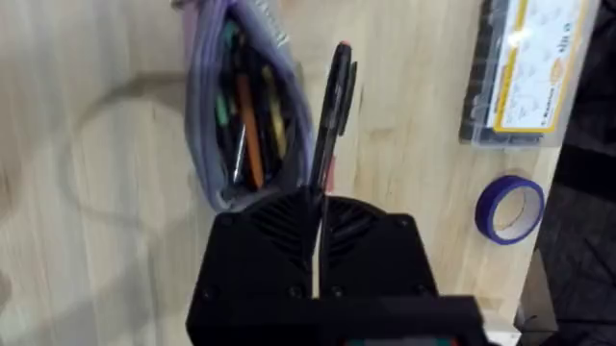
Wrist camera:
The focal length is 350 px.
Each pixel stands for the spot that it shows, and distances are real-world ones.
Kindly provide the distance between the spot at pixel (x=94, y=294) and the spot at pixel (x=539, y=29). approx. 55.3 cm
closest to cam between the spot at pixel (x=59, y=236) and the spot at pixel (x=244, y=40)? the spot at pixel (x=244, y=40)
How far away from the viewer does the spot at pixel (x=94, y=294) sit? approx. 36.6 cm
Depth estimate for the spot at pixel (x=539, y=29), please. approx. 38.4 cm
Estimate depth: the spot at pixel (x=110, y=68). approx. 31.0 cm
Give the depth of the spot at pixel (x=463, y=23) relative to the camera. approx. 39.8 cm
How far does the camera sit from the spot at pixel (x=338, y=176)? approx. 40.7 cm
